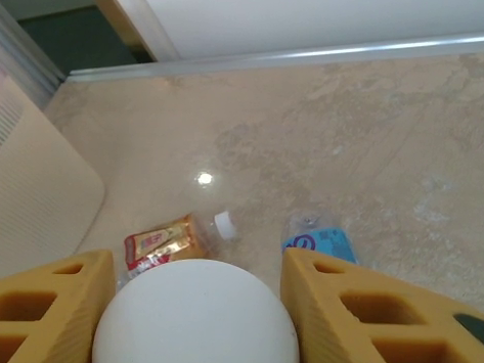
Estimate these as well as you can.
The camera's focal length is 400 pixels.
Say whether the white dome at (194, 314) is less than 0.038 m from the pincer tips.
yes

